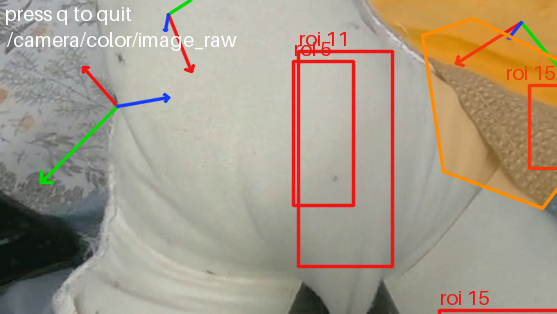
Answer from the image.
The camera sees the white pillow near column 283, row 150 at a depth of 13.2 cm.
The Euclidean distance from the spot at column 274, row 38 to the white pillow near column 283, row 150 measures 2.8 cm.
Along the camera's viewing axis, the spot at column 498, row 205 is 16.0 cm out.
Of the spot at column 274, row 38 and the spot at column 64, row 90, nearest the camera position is the spot at column 274, row 38.
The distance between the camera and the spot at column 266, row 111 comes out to 13.5 cm.
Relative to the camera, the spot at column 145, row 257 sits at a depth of 16.6 cm.
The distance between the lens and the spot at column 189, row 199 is 14.6 cm.
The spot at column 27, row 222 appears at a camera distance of 30.6 cm.
